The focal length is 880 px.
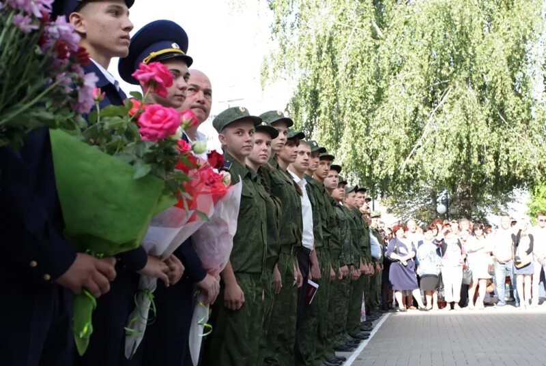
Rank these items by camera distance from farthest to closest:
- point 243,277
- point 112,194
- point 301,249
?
point 301,249
point 243,277
point 112,194

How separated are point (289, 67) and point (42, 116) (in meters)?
20.9

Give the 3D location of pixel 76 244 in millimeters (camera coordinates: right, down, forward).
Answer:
(-641, 201, 2867)

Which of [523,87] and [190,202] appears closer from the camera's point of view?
[190,202]

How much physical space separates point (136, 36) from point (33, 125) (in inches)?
101

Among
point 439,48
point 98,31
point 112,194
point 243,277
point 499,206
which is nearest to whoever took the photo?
point 112,194

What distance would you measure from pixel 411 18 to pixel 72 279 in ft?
65.2

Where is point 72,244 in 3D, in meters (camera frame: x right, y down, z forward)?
(-0.66, 0.20, 2.86)

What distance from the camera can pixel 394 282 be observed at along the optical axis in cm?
1867

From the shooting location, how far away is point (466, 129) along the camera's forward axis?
2186 cm

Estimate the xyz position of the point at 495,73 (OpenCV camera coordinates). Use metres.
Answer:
(5.50, -2.71, 21.66)

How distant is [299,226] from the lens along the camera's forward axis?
7621 millimetres

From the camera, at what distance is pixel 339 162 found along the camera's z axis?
73.3 feet

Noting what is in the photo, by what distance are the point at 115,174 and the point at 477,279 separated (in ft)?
58.8

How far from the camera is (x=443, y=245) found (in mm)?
19594

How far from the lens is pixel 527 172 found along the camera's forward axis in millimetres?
23531

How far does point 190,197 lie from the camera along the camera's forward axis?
3139 millimetres

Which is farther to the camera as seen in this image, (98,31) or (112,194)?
(98,31)

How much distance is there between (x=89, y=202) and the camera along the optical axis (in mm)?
2723

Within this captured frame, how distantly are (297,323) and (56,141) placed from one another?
5668 millimetres

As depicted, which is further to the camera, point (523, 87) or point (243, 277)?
point (523, 87)

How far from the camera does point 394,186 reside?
23875mm

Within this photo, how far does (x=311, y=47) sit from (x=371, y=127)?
2.55 m
